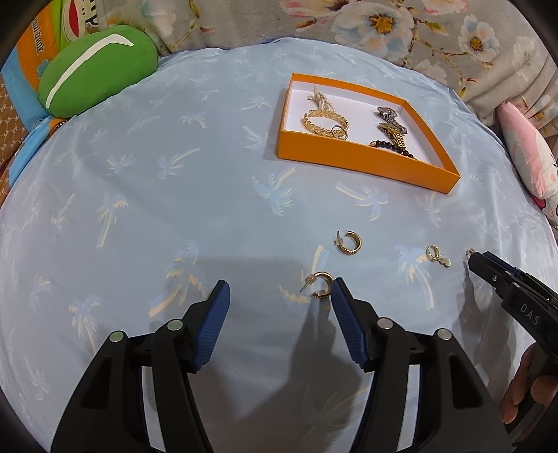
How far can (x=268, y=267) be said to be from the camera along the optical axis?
0.14 meters

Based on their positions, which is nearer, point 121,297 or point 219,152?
point 121,297

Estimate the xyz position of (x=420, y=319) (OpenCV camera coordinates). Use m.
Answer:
(0.102, 0.067, 0.120)

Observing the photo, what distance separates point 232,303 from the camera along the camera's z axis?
12.2 cm

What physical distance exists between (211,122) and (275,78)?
196 mm

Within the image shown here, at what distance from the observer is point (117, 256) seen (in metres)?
0.13

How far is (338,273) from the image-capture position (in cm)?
13.8

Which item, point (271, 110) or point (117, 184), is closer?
point (117, 184)

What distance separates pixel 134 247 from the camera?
0.442ft

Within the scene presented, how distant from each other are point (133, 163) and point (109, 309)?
15.4cm

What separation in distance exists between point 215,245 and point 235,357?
0.246ft

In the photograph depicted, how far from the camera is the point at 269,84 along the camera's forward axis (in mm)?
317

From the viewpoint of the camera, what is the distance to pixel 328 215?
165 millimetres

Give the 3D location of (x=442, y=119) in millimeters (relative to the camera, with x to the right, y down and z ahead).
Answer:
(351, -229, 317)

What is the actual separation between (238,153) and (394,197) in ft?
0.52

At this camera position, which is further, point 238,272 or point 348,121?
point 348,121

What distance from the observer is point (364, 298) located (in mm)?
129

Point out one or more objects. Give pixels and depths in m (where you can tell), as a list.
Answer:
- gold chain bracelet (321, 122)
- gold hoop earring (319, 284)
- green cushion (93, 75)
- pink pillow (530, 160)
- orange tray (362, 163): 0.187 m
